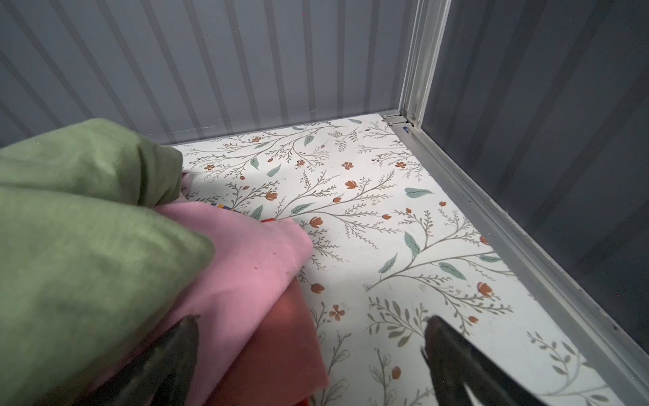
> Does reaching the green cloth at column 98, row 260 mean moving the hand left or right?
left
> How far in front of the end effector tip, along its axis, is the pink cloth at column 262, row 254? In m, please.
0.049
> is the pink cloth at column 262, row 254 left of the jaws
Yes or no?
yes
